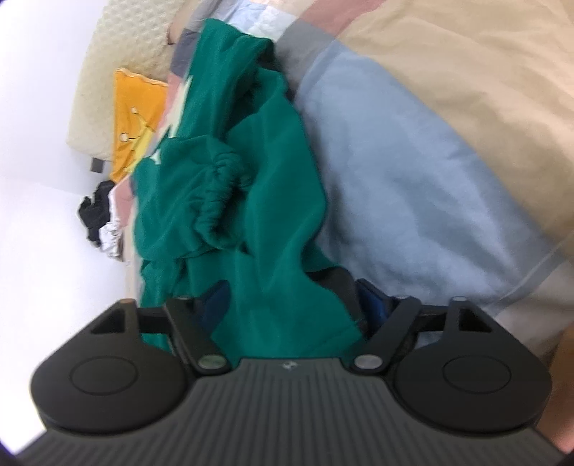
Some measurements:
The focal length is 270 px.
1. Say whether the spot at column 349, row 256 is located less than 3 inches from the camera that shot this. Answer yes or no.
No.
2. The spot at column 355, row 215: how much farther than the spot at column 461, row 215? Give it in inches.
2.4 inches.
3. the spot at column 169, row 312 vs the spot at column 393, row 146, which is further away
The spot at column 393, row 146.
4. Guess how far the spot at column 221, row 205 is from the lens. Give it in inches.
9.2 inches.
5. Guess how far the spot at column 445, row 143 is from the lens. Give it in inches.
4.7 inches.
